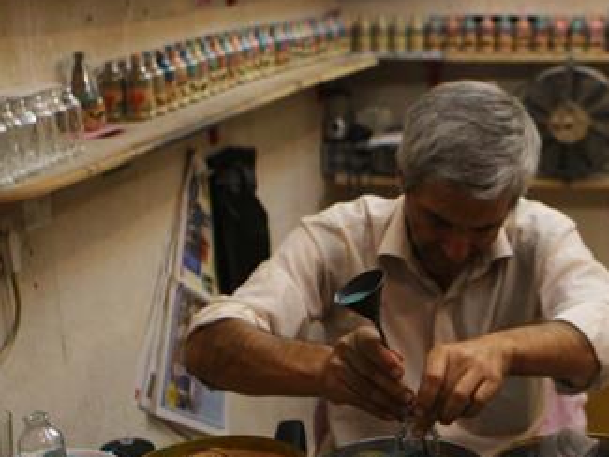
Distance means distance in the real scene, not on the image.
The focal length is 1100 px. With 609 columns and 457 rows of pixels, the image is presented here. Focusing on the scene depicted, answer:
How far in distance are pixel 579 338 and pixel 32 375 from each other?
4.57ft

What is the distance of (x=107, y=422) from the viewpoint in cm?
315

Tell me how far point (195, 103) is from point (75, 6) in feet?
1.73

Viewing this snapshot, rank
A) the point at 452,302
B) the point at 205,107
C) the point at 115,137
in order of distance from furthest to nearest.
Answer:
the point at 205,107 → the point at 115,137 → the point at 452,302

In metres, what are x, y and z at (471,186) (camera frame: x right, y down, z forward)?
(0.30, -0.07, 1.95)

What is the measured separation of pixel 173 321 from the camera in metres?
3.57

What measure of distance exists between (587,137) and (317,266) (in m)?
2.50

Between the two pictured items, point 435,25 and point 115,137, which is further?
point 435,25

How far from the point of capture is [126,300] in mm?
3296

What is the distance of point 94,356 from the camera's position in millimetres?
3075

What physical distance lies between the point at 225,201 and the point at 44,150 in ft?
4.72

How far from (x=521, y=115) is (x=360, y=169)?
2.88 metres

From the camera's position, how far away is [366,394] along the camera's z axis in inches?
67.1

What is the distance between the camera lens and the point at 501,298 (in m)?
2.32

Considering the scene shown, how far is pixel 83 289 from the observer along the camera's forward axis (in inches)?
119

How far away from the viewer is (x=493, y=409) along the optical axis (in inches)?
89.4

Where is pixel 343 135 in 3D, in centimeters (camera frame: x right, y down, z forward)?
(18, -40, 495)

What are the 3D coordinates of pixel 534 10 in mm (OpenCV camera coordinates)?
(1035, -975, 4970)

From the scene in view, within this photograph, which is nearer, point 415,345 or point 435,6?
point 415,345

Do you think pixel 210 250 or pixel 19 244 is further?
pixel 210 250

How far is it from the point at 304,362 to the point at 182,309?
5.87 ft

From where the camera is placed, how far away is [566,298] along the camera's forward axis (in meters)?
2.18

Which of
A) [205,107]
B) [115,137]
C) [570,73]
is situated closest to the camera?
[115,137]
